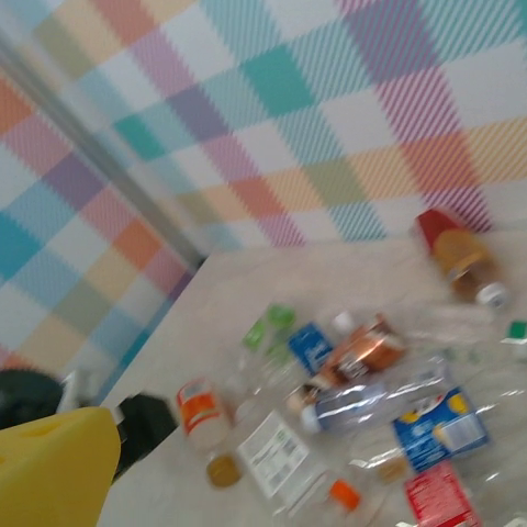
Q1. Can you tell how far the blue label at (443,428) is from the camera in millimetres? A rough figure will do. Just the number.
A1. 401

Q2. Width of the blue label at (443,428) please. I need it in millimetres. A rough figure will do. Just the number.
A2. 75

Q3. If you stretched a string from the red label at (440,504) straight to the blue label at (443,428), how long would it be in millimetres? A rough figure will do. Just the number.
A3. 67

